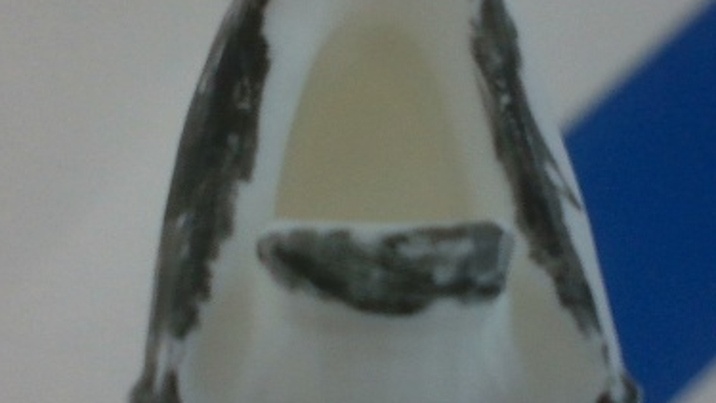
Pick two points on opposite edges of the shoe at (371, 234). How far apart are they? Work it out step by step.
Real size: about 15.5 cm
Edge pixels: (161, 234), (590, 234)
Apparent size = 590 - 161 = 429 px
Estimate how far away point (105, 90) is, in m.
0.33
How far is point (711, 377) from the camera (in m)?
0.30
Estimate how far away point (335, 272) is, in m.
0.10
